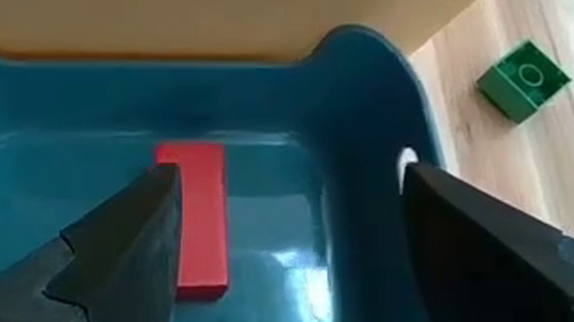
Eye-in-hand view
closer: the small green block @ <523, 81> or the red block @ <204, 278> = the red block
